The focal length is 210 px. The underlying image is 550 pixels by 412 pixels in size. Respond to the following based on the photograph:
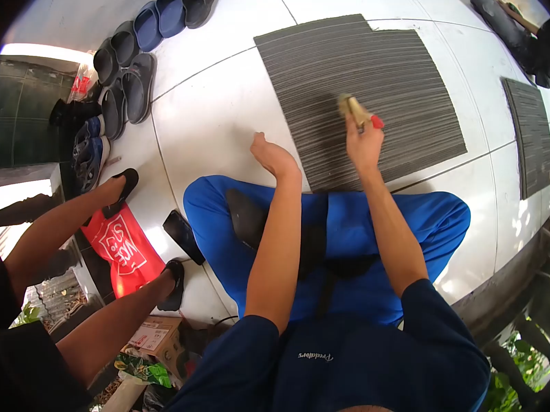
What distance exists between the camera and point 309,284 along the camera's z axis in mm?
421

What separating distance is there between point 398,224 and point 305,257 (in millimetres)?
202

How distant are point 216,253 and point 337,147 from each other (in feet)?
1.20

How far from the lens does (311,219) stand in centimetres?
45.9

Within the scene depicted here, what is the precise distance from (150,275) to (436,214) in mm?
853

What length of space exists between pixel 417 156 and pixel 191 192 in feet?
1.82

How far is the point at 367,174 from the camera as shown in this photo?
0.37 meters

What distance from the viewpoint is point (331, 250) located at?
41.3 cm

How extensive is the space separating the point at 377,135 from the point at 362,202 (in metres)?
0.16

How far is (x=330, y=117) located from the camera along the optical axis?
462 mm

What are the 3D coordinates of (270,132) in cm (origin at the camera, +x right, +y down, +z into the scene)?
(-1.3, -17.8, 48.9)

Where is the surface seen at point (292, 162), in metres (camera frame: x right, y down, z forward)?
(0.030, -0.075, 0.361)

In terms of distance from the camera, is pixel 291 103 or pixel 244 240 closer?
pixel 244 240

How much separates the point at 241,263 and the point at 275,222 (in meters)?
0.14

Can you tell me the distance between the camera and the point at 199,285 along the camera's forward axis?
602mm

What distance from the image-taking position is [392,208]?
1.153 feet

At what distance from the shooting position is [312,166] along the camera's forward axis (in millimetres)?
487

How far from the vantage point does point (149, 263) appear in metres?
0.60

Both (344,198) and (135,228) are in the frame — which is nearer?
(344,198)

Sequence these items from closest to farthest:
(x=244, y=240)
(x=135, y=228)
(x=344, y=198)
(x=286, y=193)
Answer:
1. (x=286, y=193)
2. (x=244, y=240)
3. (x=344, y=198)
4. (x=135, y=228)

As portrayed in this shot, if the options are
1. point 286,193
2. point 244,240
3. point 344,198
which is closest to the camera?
point 286,193

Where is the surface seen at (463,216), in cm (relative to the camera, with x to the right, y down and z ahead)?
(42.8, 2.6, 33.6)
